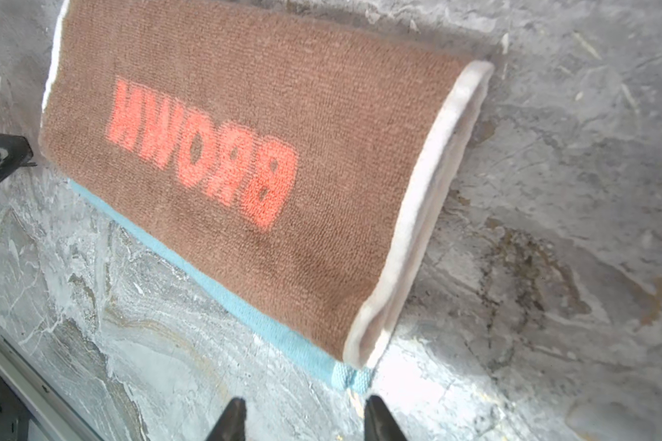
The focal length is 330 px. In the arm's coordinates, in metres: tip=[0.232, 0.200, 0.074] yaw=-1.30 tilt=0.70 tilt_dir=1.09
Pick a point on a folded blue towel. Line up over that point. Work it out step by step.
Folded blue towel: at (348, 378)
Going straight down, the gripper lands at: (350, 370)
Gap right in the picture ≈ -0.009 m
Gap up in the picture ≈ -0.012 m
Picture right, in the arm's axes = (cos(yaw), sin(yaw)) = (cos(-1.30), sin(-1.30)) = (0.267, -0.964)
Picture up, in the arm's axes = (-sin(yaw), cos(yaw)) = (0.964, 0.267)
Move = gap right × picture right + gap up × picture up = -0.009 × (0.267, -0.964) + (-0.012) × (0.964, 0.267) = (-0.014, 0.005) m
Target = tip + move = (0.232, 0.200) + (-0.014, 0.005) = (0.218, 0.205) m
Length of the move = √((-0.014)² + 0.005²) = 0.015 m
Lined up before the move (within 0.02 m)? 0.015 < 0.02, so yes
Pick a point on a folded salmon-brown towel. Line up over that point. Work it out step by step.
Folded salmon-brown towel: at (243, 155)
Going straight down, the gripper lands at: (350, 370)
Gap right in the picture ≈ -0.054 m
Gap up in the picture ≈ 0.080 m
Picture right, in the arm's axes = (cos(yaw), sin(yaw)) = (cos(-1.30), sin(-1.30)) = (0.267, -0.964)
Picture up, in the arm's axes = (-sin(yaw), cos(yaw)) = (0.964, 0.267)
Move = gap right × picture right + gap up × picture up = -0.054 × (0.267, -0.964) + 0.080 × (0.964, 0.267) = (0.063, 0.073) m
Target = tip + move = (0.232, 0.200) + (0.063, 0.073) = (0.295, 0.273) m
Length of the move = √(0.063² + 0.073²) = 0.096 m
Lined up before the move (within 0.02 m)? 0.096 ≥ 0.02, so no
